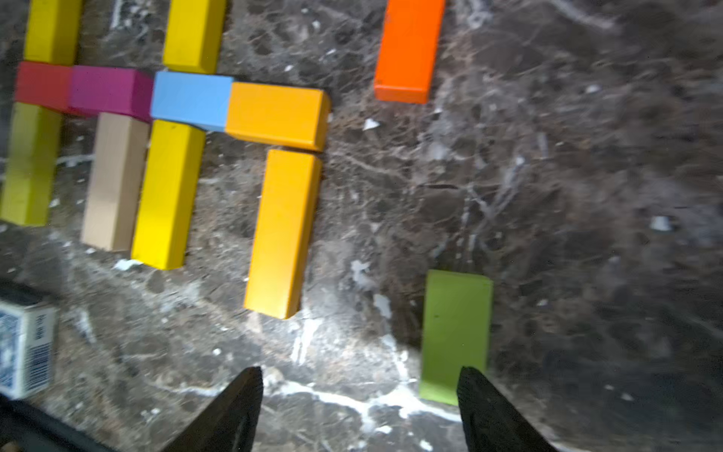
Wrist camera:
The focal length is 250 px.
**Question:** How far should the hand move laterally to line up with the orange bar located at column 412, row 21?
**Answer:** Right: 1 in

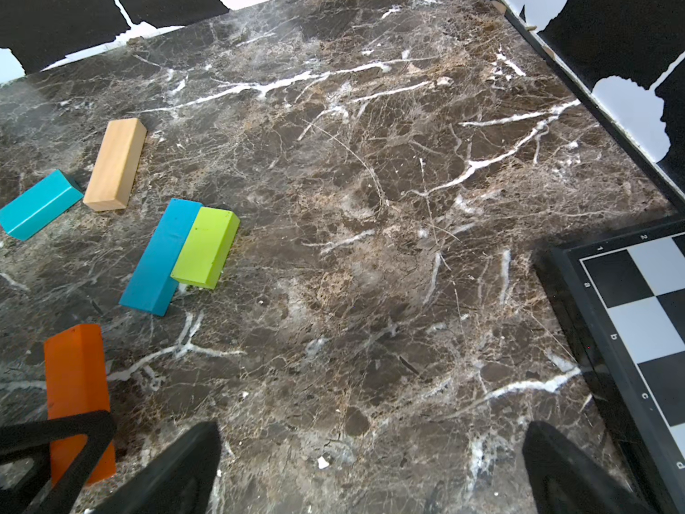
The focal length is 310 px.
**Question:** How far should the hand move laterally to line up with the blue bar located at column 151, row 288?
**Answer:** Left: 7 in

